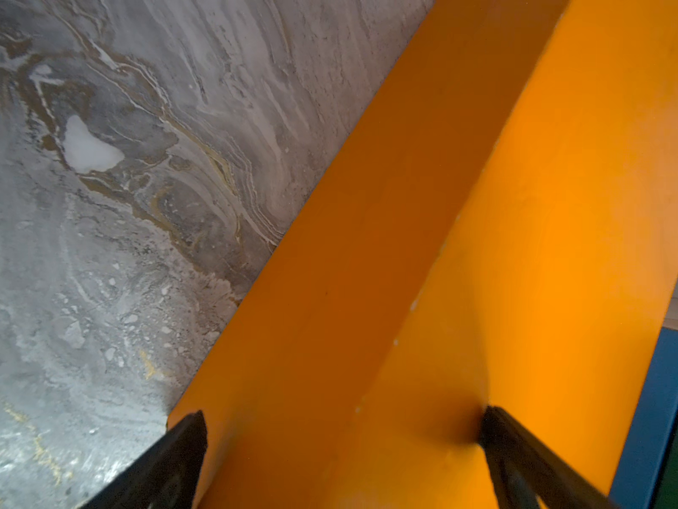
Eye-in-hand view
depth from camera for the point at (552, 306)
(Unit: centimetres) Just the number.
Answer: 10.9
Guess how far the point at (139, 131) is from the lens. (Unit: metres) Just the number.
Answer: 0.132
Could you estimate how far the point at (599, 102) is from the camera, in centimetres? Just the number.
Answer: 10.9
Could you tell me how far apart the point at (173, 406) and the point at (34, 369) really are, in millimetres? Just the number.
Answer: 58
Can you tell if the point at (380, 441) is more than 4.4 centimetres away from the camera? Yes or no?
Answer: yes
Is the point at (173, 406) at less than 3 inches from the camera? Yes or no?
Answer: no
